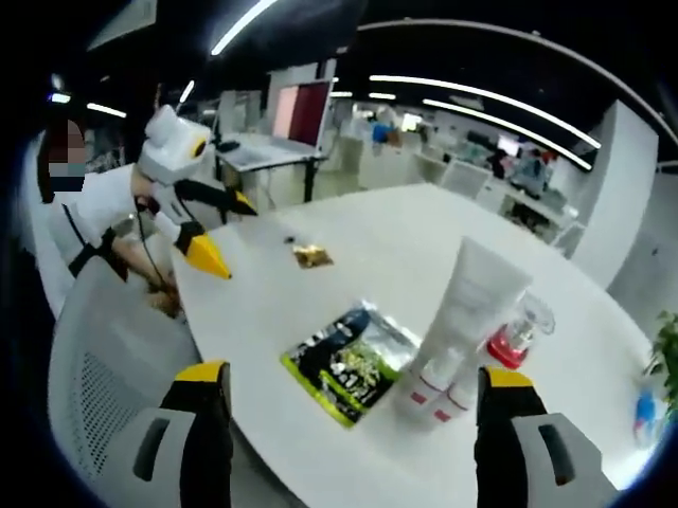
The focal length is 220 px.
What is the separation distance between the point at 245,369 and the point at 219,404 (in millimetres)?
188

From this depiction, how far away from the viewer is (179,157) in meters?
0.16

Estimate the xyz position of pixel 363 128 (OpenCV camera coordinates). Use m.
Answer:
(0.172, -2.072, 2.978)

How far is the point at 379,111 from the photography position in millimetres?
3635

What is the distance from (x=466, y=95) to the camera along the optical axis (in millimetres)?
3107

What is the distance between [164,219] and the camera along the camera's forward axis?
15.1 centimetres

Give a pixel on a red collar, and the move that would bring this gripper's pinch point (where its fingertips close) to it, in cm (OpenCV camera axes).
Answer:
[518,334], offset (11.6, -0.1, 0.3)

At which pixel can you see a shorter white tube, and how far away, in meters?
[459,393], 0.142 meters

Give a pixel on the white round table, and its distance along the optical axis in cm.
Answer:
(381, 228), 56.8 cm

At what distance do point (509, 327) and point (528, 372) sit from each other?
0.773ft

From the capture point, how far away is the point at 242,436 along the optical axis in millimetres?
163

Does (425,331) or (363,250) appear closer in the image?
(425,331)

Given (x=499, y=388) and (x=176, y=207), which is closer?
(x=499, y=388)

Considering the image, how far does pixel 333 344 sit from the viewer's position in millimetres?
272

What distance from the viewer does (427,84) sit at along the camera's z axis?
3.35 m

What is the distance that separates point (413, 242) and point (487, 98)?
4752mm

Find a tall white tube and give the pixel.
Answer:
(469, 309)

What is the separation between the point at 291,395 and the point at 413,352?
0.16m

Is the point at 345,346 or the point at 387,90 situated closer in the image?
the point at 345,346

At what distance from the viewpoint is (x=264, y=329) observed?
0.28 m

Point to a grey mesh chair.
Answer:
(96,370)

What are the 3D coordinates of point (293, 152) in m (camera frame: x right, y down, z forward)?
(-0.184, -0.349, 0.625)
